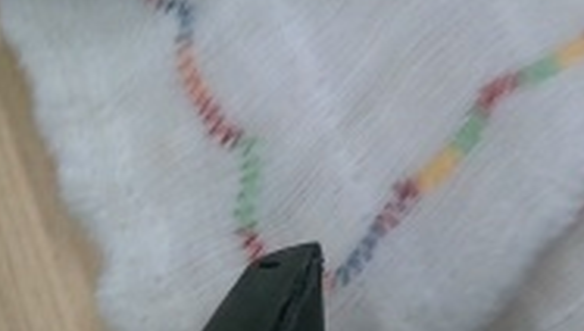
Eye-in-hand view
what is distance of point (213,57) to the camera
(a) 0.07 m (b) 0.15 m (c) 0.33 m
b
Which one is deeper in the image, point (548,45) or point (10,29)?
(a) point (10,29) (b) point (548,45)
a
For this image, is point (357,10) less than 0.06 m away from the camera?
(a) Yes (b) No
b
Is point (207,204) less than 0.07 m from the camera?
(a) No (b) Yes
a
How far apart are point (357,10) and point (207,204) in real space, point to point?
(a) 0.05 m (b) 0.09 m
a
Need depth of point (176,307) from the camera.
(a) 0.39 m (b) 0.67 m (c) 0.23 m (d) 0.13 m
d
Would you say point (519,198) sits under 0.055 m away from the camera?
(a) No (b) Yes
a
